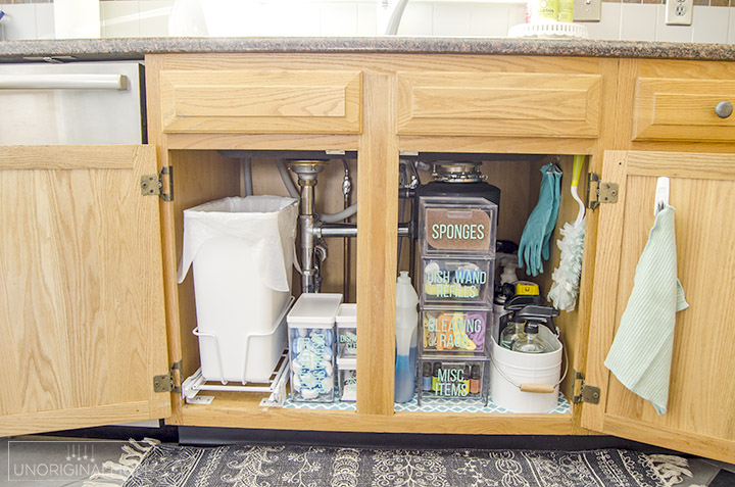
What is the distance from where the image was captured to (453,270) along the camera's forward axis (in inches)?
45.1

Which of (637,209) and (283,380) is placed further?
(283,380)

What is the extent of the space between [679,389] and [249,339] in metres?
0.95

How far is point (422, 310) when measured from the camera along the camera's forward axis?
1155 millimetres

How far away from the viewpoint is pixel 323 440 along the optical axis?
1.17 m

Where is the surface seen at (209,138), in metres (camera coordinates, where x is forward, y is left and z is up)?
(1.04, 0.35, 0.23)

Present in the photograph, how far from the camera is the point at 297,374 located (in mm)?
1158

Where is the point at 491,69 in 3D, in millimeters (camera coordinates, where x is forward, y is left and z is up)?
(1014, -264, 369)

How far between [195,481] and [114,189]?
0.66 meters

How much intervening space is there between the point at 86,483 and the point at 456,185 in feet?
3.68

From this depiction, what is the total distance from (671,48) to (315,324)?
38.4 inches

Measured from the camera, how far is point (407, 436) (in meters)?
1.17

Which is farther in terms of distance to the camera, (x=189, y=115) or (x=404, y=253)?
(x=404, y=253)

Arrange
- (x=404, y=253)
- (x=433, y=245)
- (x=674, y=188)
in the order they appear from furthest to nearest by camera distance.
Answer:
(x=404, y=253) → (x=433, y=245) → (x=674, y=188)

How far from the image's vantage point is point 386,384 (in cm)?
109

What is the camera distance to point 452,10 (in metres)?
1.54

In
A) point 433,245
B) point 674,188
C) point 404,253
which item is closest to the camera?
point 674,188

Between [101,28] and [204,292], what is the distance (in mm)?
1070

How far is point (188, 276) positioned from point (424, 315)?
590mm

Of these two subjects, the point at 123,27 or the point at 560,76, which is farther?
the point at 123,27

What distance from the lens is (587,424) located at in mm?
1066

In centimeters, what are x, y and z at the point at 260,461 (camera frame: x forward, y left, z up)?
(111, 25, -51)

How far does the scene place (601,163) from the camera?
1.02 metres
